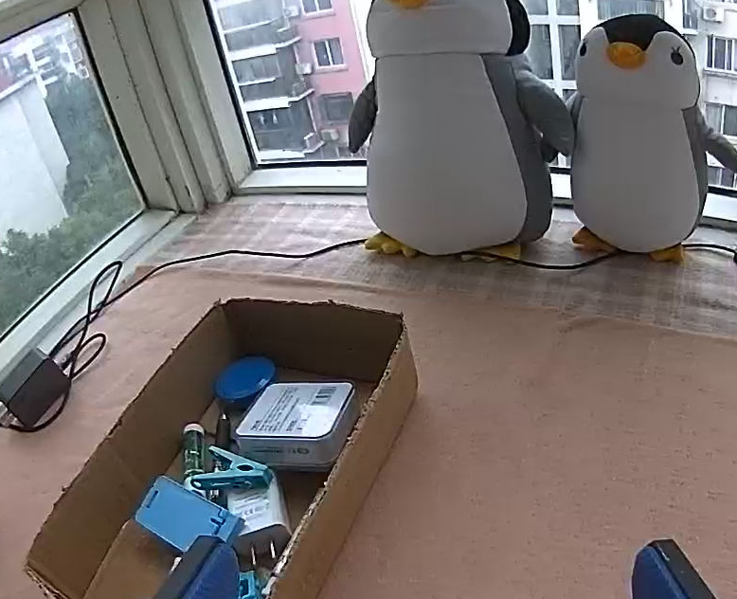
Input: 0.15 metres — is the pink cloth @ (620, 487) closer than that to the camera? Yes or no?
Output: No.
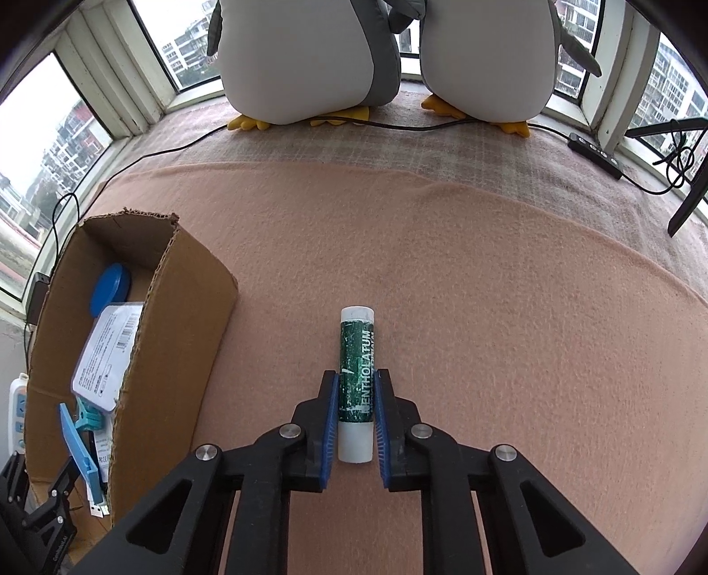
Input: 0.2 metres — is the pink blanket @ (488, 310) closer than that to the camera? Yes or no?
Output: Yes.
